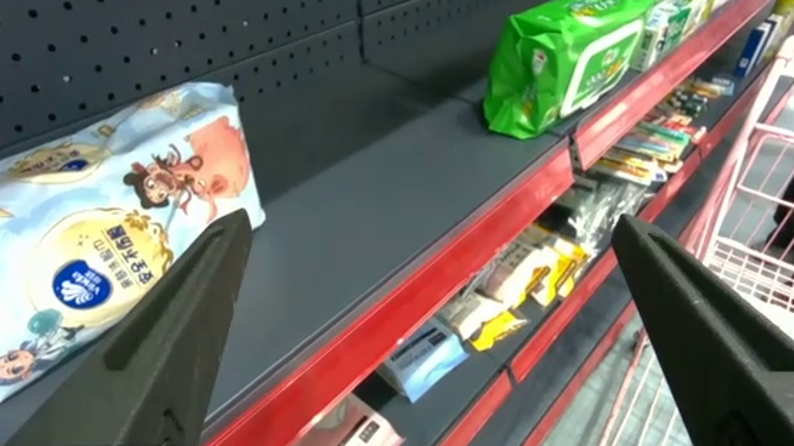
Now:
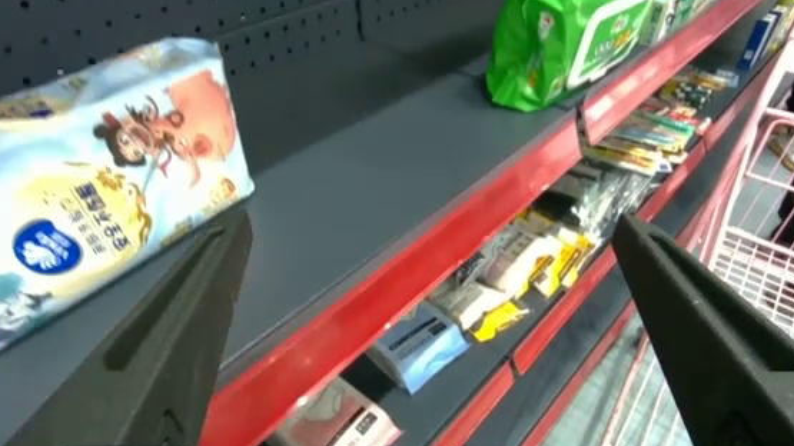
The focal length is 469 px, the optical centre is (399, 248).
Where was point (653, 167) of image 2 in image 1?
[648, 177]
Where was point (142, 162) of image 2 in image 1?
[165, 203]
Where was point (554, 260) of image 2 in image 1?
[550, 271]
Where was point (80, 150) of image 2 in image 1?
[112, 197]
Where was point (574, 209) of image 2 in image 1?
[570, 220]
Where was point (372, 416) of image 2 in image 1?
[375, 425]
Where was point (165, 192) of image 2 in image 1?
[185, 228]
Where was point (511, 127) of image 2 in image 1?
[507, 155]
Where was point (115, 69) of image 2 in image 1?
[140, 116]
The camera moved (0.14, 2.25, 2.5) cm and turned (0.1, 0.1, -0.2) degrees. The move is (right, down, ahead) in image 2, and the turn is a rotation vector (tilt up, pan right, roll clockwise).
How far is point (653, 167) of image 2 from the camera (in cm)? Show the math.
Same point in image 1: (648, 177)
Lens distortion: small
Without the rotation = (648, 177) rotated by (-0.1, -0.1, 0.2) degrees = (647, 179)
Disparity in y = 179 - 167 = 12 px
Pixels from centre = 179 - 248 = -69 px
Depth = (focal length · move down - pixels from centre · move ahead) / disparity = (469 · 2.25 - (-69) · 2.5) / 12 = (1055.25 - (-172.5)) / 12 = 1227.75 / 12 = 102.3 cm
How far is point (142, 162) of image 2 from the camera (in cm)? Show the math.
Same point in image 1: (165, 203)
Lens distortion: small
Without the rotation = (165, 203) rotated by (-0.1, -0.1, 0.2) degrees = (164, 203)
Disparity in y = 203 - 162 = 41 px
Pixels from centre = 203 - 248 = -45 px
Depth = (focal length · move down - pixels from centre · move ahead) / disparity = (469 · 2.25 - (-45) · 2.5) / 41 = (1055.25 - (-112.5)) / 41 = 1167.75 / 41 = 28.5 cm
